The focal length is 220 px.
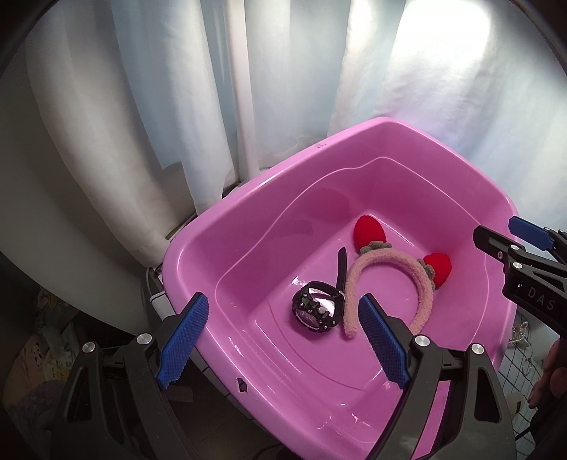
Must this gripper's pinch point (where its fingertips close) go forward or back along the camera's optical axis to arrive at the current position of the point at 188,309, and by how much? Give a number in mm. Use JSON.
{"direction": "back", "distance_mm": 38}

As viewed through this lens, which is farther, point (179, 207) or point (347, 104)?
point (179, 207)

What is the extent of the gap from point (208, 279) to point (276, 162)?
317 mm

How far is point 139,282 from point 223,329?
0.376 meters

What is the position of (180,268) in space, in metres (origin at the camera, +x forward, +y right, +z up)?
(0.136, -0.070, -0.022)

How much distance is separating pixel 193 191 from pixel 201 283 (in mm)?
193

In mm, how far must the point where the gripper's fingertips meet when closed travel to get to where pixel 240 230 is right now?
78

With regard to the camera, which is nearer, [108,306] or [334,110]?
[334,110]

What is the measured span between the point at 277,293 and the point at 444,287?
271mm

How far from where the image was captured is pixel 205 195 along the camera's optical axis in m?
0.316

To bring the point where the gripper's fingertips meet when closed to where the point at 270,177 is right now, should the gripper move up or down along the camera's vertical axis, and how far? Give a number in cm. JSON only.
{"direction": "up", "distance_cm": 8.6}

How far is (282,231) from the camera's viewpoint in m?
0.237

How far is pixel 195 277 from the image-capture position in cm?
15.4

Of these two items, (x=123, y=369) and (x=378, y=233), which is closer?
(x=123, y=369)

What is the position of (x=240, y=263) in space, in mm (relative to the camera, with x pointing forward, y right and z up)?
(210, -42, -26)

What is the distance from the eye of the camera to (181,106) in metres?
0.195

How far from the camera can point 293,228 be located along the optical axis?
25.0 centimetres

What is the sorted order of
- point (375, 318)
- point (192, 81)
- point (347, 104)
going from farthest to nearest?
1. point (347, 104)
2. point (192, 81)
3. point (375, 318)

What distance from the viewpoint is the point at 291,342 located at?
27.2cm

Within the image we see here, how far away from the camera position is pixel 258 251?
22.3 cm

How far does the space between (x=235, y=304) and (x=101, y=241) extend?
268mm

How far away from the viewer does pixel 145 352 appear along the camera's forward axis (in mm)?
60

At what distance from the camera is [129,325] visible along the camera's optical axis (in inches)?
16.43

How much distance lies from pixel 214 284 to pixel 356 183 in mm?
236

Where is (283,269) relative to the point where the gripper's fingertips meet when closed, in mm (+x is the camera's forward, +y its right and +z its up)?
(160, 0, -9)

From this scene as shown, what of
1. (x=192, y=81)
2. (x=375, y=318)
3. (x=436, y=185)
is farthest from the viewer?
(x=436, y=185)

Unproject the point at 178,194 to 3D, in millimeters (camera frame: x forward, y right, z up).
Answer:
(357, -191, 78)
